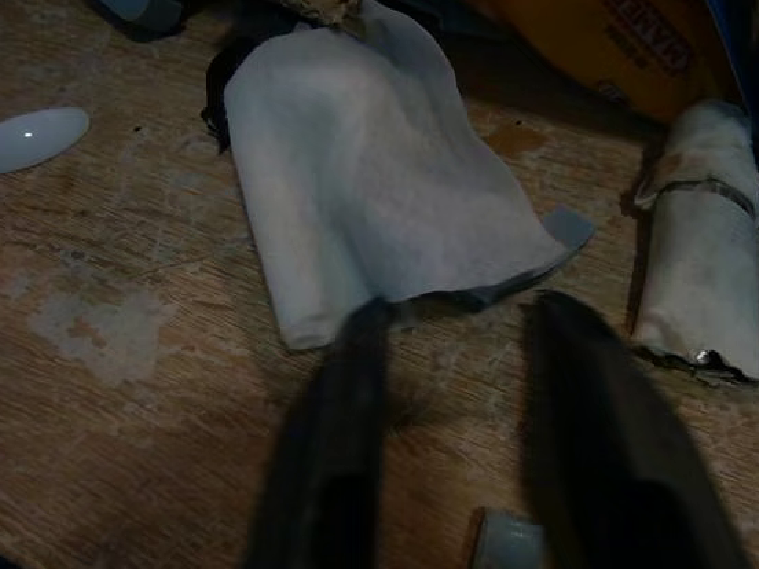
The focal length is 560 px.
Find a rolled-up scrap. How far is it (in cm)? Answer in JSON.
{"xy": [699, 239], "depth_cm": 12.8}
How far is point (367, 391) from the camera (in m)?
0.081
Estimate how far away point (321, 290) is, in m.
0.115
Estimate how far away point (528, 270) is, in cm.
11.9
